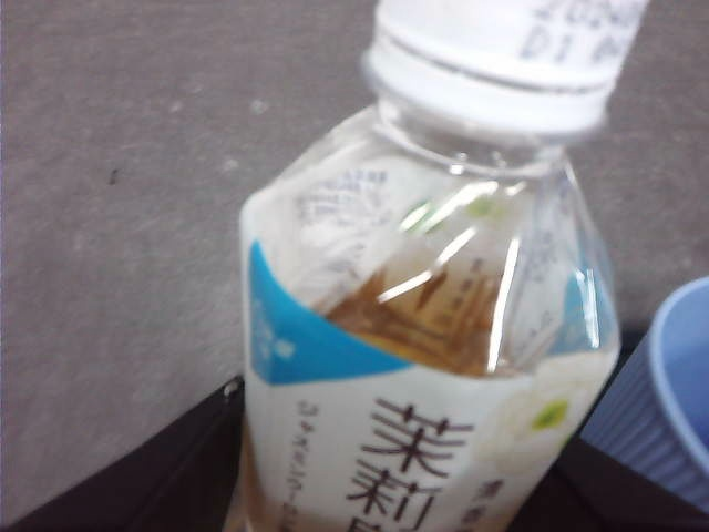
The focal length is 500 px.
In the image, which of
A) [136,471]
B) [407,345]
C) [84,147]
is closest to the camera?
[136,471]

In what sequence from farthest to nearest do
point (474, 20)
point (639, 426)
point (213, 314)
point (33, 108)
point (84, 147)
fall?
point (33, 108), point (84, 147), point (213, 314), point (474, 20), point (639, 426)

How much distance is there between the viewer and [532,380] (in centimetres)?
6.9

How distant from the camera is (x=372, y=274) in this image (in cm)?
14.7

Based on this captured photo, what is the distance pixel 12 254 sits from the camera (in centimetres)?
30.8

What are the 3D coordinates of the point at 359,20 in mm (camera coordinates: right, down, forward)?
(-4, -255, 523)

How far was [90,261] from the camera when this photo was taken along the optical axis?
0.308 metres

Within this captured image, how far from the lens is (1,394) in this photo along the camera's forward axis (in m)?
0.252

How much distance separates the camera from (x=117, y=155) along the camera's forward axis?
371mm

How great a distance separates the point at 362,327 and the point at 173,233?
0.797ft

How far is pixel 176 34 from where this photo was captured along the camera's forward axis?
0.489 meters

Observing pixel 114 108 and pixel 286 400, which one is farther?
pixel 114 108

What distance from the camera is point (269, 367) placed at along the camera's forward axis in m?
0.065

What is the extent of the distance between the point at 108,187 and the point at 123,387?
0.518 feet

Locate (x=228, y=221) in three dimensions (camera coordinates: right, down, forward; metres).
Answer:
(-0.089, -0.031, 0.334)

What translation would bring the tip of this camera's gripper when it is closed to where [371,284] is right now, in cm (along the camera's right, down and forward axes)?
(0.1, -2.5, 1.8)

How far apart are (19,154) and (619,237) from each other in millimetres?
428

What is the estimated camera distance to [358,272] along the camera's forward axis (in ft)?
0.473

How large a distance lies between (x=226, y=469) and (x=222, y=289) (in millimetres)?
206

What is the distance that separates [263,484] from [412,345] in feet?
0.194

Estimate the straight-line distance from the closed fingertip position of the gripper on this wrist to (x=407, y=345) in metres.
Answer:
0.015

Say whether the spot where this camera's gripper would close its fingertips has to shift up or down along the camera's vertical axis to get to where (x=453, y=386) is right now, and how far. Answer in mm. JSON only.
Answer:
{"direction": "up", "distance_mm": 16}

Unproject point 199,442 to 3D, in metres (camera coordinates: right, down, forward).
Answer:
(-0.030, 0.032, 0.092)

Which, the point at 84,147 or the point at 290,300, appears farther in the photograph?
the point at 84,147

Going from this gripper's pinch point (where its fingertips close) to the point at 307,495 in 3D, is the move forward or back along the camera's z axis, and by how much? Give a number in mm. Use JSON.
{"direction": "back", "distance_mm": 53}

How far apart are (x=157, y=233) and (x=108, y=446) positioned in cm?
13.8

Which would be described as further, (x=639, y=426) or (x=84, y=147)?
(x=84, y=147)
